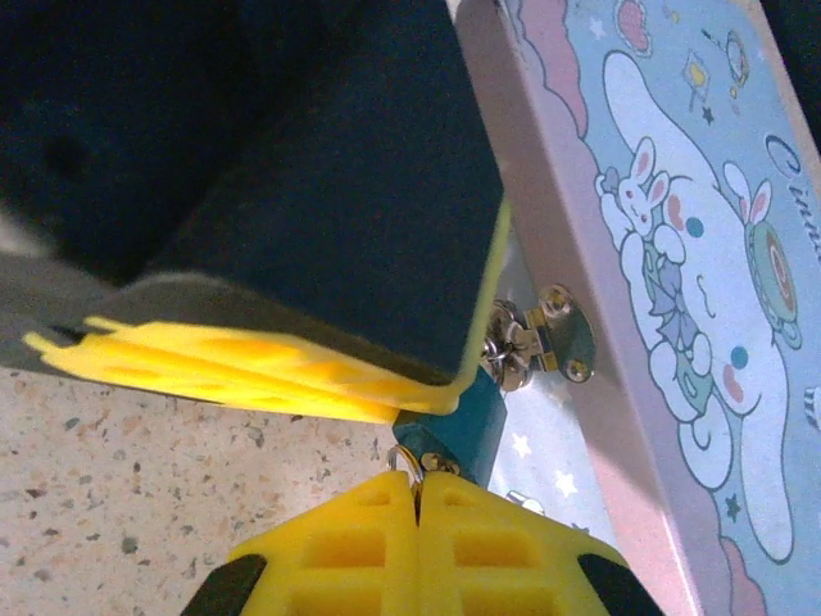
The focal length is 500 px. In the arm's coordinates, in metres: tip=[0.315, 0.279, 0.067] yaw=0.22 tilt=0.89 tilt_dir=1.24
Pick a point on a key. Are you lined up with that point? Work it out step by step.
Key: at (411, 463)
Where the gripper would land if lowered vertically: (310, 484)
Error right in the image ≈ -0.002 m
Error up in the image ≈ 0.007 m
Image right, in the arm's axes = (cos(yaw), sin(yaw)) = (cos(0.22), sin(0.22)) = (0.976, 0.218)
Image up, in the arm's axes = (-sin(yaw), cos(yaw)) = (-0.218, 0.976)
Move = error right × image right + error up × image up = -0.002 × (0.976, 0.218) + 0.007 × (-0.218, 0.976) = (-0.003, 0.006) m
New position = tip + move = (0.315, 0.279) + (-0.003, 0.006) = (0.312, 0.285) m
Distance to move = √((-0.003)² + 0.006²) = 0.007 m
Lined up (within 0.02 m)? 0.007 < 0.02, so yes
